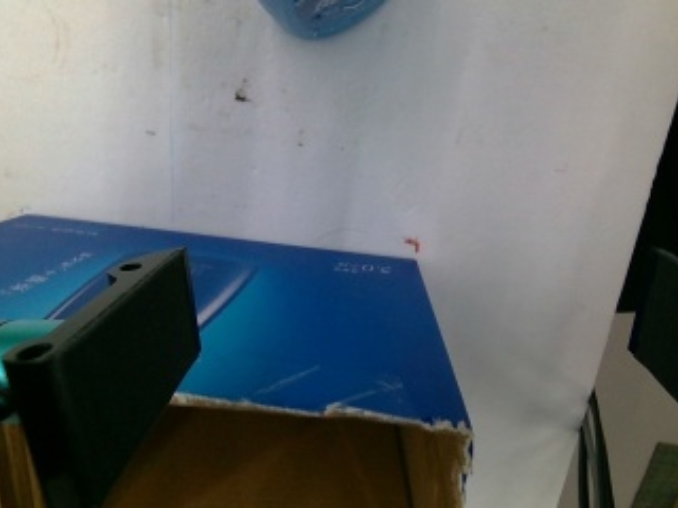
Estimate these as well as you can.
Q1. In this picture, how far from the camera is the spot at pixel (176, 375)? A rough figure will do.
A1. 9 centimetres

Q2. What's the depth of the spot at pixel (66, 176) in this frame? A rough figure will do.
A2. 29 centimetres

Q3. In terms of distance to the camera, which is greater: the spot at pixel (492, 348) or the spot at pixel (670, 449)?
A3. the spot at pixel (670, 449)

Q4. Need depth of the spot at pixel (573, 301) from the camera. A rough figure will do.
A4. 30 centimetres

